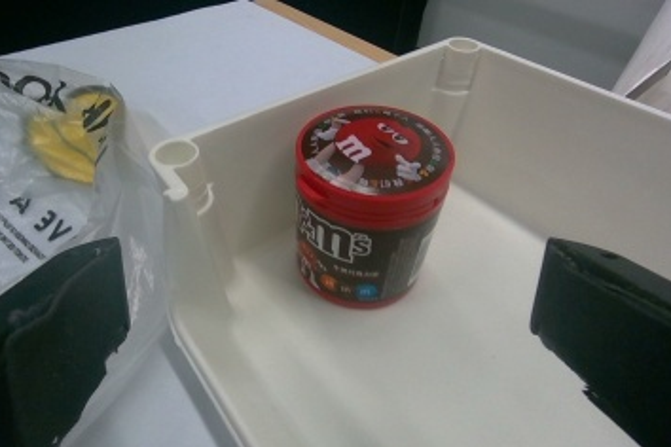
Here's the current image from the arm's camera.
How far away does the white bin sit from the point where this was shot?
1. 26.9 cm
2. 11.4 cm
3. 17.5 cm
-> 3.
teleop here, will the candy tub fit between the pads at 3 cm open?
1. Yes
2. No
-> 2.
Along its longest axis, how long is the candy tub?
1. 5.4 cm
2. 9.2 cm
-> 2.
